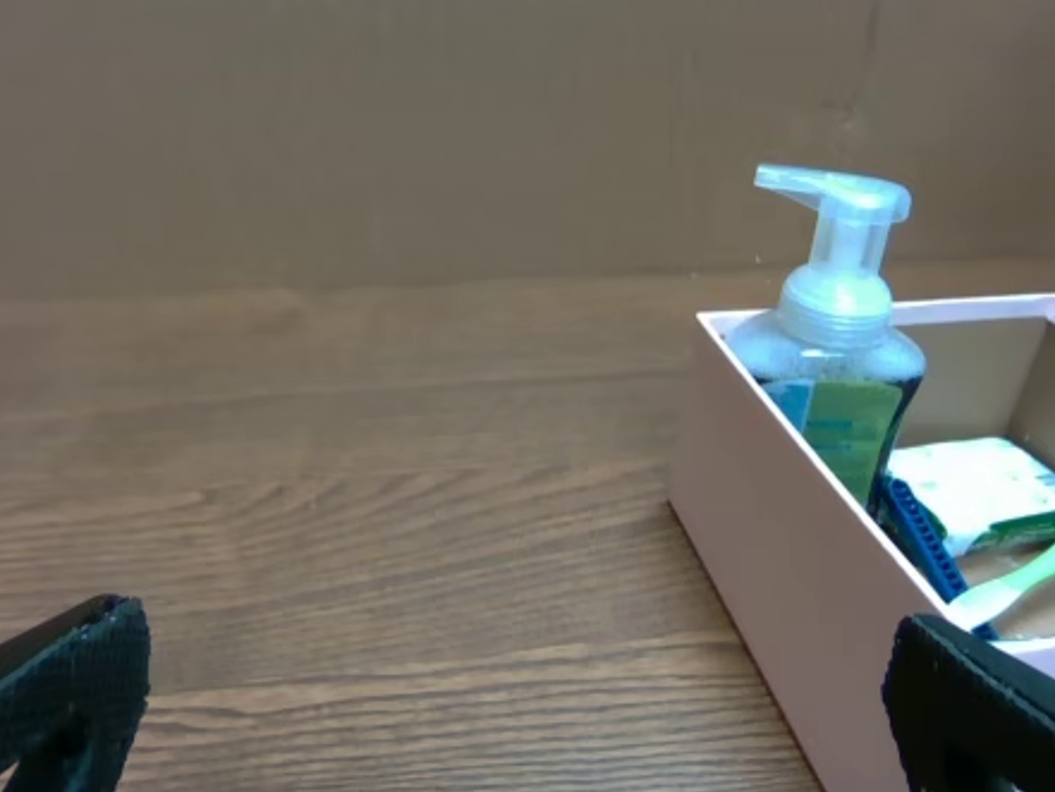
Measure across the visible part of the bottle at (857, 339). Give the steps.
Actual size ≈ 6.9 cm
Edges: (749, 320), (918, 351)
Size in pixels = √((918 − 749)² + (351 − 320)²) = 172 px
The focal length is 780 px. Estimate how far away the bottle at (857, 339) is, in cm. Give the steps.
Distance = focal length × actual size ÷ size in pixels = 780 × 6.9 ÷ 172 = 31.3 cm
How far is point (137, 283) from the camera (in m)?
0.588
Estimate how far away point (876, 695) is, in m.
0.223
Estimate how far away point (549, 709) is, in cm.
28.3
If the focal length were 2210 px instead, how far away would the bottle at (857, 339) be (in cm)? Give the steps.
Distance = focal length × actual size ÷ size in pixels = 2210 × 6.9 ÷ 172 = 88.7 cm
